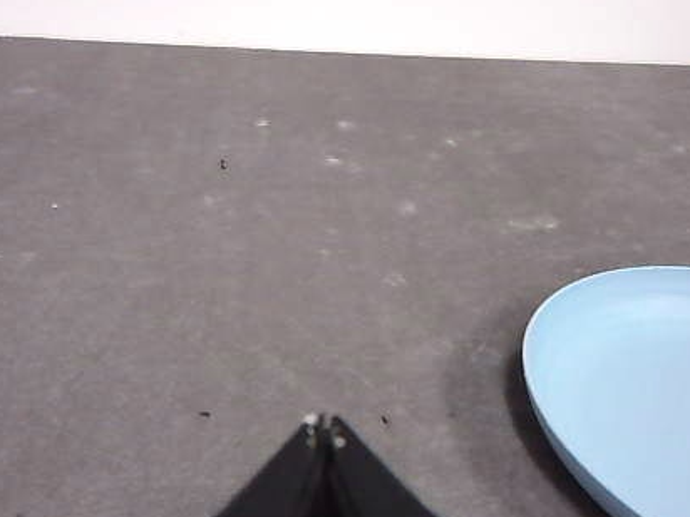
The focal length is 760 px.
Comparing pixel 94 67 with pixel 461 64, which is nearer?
pixel 94 67

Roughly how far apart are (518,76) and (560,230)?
319mm

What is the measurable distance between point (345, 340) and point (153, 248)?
12.6cm

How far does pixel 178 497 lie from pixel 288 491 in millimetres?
178

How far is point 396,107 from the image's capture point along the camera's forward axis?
0.643 metres

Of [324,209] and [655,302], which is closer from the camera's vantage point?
[655,302]

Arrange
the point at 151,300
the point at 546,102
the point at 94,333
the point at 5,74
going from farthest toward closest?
the point at 546,102 → the point at 5,74 → the point at 151,300 → the point at 94,333

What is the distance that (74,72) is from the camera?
2.129 ft

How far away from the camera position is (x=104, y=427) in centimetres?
28.9

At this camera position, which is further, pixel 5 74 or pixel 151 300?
pixel 5 74

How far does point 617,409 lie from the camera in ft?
1.050

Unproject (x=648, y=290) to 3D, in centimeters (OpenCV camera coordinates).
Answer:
(14.8, 1.6, 37.7)

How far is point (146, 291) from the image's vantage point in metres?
0.372

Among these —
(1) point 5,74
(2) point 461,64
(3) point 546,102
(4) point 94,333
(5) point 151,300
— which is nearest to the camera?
(4) point 94,333

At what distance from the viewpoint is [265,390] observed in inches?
12.43

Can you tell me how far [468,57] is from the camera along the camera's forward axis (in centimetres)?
78.8

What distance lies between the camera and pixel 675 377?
1.121 feet

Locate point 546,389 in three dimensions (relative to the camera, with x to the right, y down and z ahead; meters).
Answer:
(0.083, 0.054, 0.314)

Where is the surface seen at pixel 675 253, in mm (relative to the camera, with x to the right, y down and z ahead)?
(196, -3, 459)

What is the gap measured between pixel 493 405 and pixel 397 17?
535 mm

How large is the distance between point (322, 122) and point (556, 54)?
33.0cm

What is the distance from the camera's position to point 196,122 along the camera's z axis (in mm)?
575

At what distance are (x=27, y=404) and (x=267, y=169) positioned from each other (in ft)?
0.842
